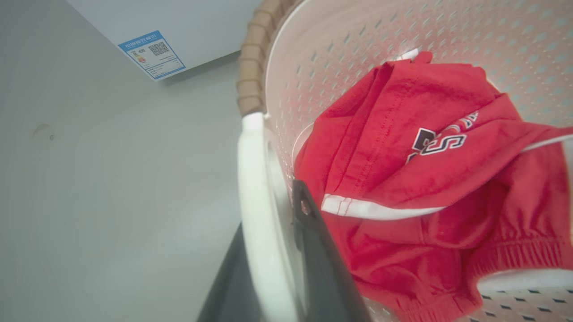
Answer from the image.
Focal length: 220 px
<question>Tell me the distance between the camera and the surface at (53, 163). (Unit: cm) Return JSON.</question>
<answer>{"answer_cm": 24.9}</answer>
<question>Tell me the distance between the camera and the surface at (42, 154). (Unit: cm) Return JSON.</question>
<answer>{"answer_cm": 25.2}</answer>
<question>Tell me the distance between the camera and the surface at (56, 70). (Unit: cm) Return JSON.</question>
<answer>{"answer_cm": 26.9}</answer>
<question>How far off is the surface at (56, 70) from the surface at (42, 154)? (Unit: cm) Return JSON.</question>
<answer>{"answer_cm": 11.5}</answer>
